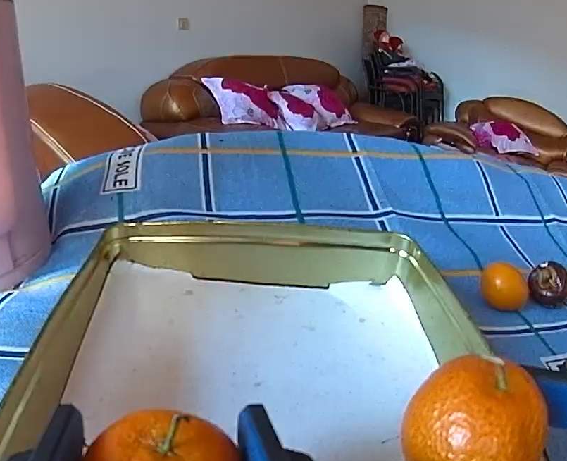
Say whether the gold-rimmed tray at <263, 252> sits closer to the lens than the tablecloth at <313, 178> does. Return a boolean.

True

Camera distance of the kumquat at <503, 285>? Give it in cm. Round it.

30 centimetres

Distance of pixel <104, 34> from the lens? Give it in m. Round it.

2.28 metres

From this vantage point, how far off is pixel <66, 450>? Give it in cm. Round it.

8 centimetres

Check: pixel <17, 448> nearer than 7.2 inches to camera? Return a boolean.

True

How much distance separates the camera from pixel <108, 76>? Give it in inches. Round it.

94 inches

